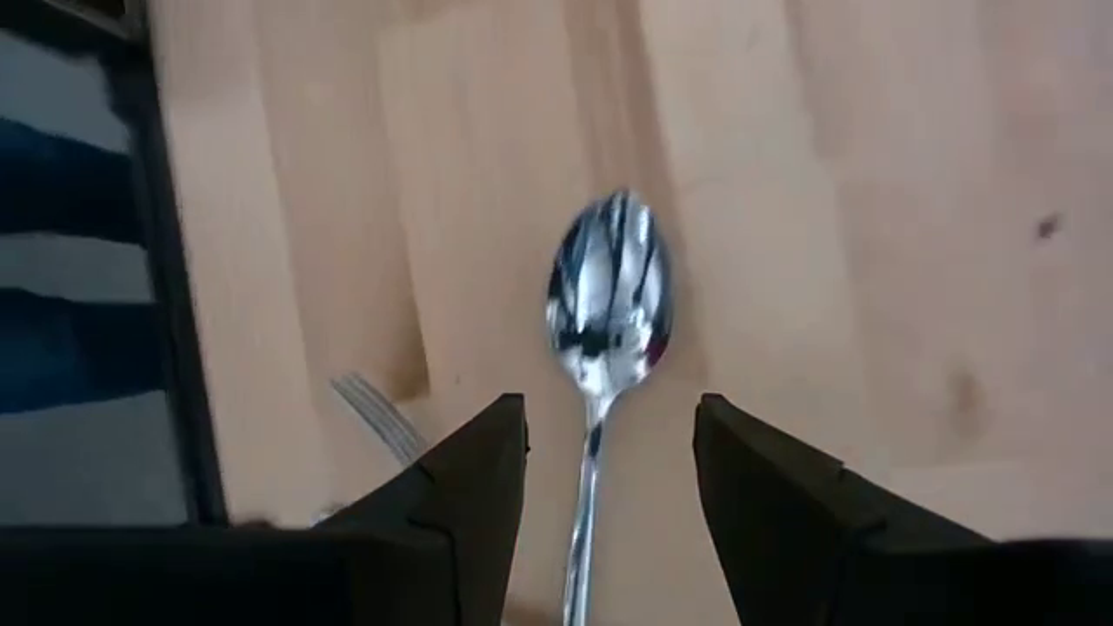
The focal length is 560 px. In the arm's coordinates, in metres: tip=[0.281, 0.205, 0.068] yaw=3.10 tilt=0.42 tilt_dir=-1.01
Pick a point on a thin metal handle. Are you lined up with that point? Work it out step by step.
Thin metal handle: pixel (578, 581)
Spot straight below the gripper: (648, 371)
Error right in the image ≈ -0.022 m
Error up in the image ≈ -0.070 m
Image right, in the arm's axes = (cos(yaw), sin(yaw)) = (cos(3.10), sin(3.10)) = (-0.999, 0.042)
Image up, in the arm's axes = (-sin(yaw), cos(yaw)) = (-0.042, -0.999)
Move = error right × image right + error up × image up = -0.022 × (-0.999, 0.042) + (-0.070) × (-0.042, -0.999) = (0.025, 0.069) m
Goal = tip + move = (0.281, 0.205) + (0.025, 0.069) = (0.306, 0.274) m
Length of the move = √(0.025² + 0.069²) = 0.073 m
Lined up (within 0.02 m)? 0.073 ≥ 0.02, so no
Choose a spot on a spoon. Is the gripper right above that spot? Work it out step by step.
Spoon: pixel (609, 310)
Spot straight below the gripper: (648, 371)
Error right in the image ≈ -0.011 m
Error up in the image ≈ 0.020 m
Image right, in the arm's axes = (cos(yaw), sin(yaw)) = (cos(3.10), sin(3.10)) = (-0.999, 0.042)
Image up, in the arm's axes = (-sin(yaw), cos(yaw)) = (-0.042, -0.999)
Move = error right × image right + error up × image up = -0.011 × (-0.999, 0.042) + 0.020 × (-0.042, -0.999) = (0.010, -0.020) m
Goal = tip + move = (0.281, 0.205) + (0.010, -0.020) = (0.291, 0.185) m
Length of the move = √(0.010² + (-0.020)²) = 0.022 m
Lined up (within 0.02 m)? 0.022 ≥ 0.02, so no
